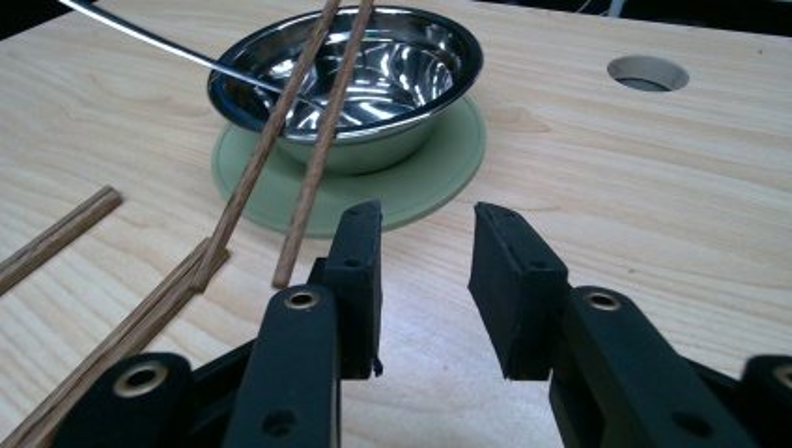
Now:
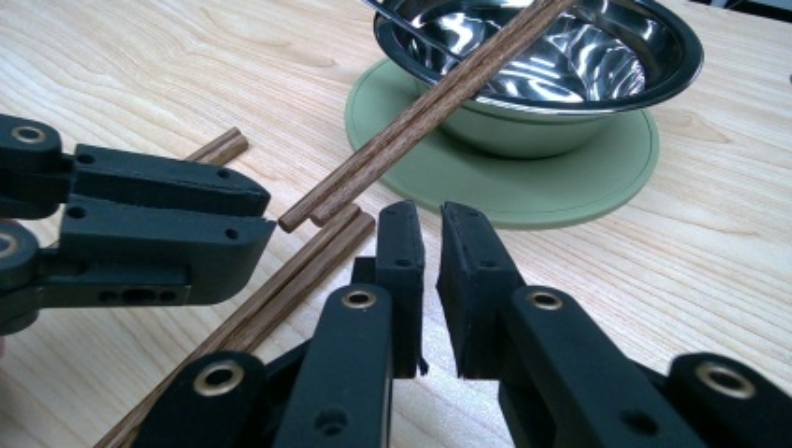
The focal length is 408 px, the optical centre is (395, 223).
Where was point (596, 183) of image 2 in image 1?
[426, 186]
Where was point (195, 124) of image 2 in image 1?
[75, 186]
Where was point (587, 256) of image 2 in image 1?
[413, 251]
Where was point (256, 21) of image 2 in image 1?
[141, 80]
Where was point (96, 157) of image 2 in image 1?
moved
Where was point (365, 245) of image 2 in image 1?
[221, 272]
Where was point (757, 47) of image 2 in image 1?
[584, 43]
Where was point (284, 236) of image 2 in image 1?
[149, 276]
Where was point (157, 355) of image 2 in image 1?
[22, 403]
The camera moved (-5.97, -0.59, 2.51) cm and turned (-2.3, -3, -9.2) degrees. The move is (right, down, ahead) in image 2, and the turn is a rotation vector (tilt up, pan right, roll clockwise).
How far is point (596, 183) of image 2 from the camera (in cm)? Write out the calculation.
Same point in image 1: (426, 186)
Lens distortion: small
Without the rotation = (426, 186) rotated by (2.3, 3, 9.2) degrees = (455, 176)
Shift in x = 455 - 596 = -141 px
Pixels from centre = 455 - 395 = 60 px
Depth = (focal length · move right - pixels from centre · move ahead) / shift = (408 · (-5.97) - 60 · 2.51) / (-141) = (-2435.76 - 150.6) / (-141) = -2586.36 / (-141) = 18.3 cm
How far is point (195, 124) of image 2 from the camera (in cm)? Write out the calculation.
Same point in image 1: (75, 186)
Lens distortion: small
Without the rotation = (75, 186) rotated by (2.3, 3, 9.2) degrees = (117, 124)
Shift in x = 117 - 195 = -78 px
Pixels from centre = 117 - 395 = -278 px
Depth = (focal length · move right - pixels from centre · move ahead) / shift = (408 · (-5.97) - (-278) · 2.51) / (-78) = (-2435.76 - (-697.78)) / (-78) = -1737.98 / (-78) = 22.3 cm
